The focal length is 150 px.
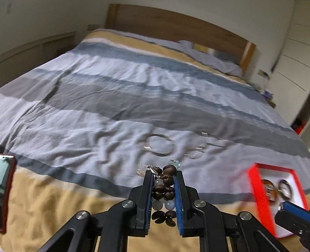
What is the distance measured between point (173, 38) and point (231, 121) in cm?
140.3

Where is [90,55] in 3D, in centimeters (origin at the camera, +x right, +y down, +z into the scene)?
(-41.9, -45.9, 81.9)

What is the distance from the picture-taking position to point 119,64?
2.446ft

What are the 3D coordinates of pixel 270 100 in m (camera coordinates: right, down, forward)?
(1.556, -0.388, 1.563)

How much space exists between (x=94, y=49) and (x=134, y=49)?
1.104 ft

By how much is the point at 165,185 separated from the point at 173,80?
67.2 cm

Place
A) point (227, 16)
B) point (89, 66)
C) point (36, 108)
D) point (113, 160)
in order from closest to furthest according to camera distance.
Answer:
point (113, 160) < point (36, 108) < point (89, 66) < point (227, 16)

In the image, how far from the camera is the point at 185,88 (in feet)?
2.176

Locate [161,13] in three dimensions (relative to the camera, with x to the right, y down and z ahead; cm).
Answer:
(4.9, -129.2, 134.8)

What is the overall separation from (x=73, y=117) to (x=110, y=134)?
0.115 meters

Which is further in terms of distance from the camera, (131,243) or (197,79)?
(197,79)

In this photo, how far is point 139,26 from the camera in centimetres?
144.9

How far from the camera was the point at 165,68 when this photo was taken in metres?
0.887

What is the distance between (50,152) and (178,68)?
2.970 ft

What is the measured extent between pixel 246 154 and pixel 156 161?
0.282 meters

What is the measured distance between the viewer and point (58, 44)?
130.0 centimetres

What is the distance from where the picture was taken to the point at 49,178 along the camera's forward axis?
0.201 meters

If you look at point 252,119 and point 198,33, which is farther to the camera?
point 198,33

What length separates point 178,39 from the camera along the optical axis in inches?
59.35

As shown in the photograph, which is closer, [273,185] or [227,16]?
[273,185]

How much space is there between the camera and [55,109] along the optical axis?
0.346 meters

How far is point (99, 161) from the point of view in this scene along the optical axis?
261 millimetres

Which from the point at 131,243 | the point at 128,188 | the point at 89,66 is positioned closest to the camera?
the point at 131,243
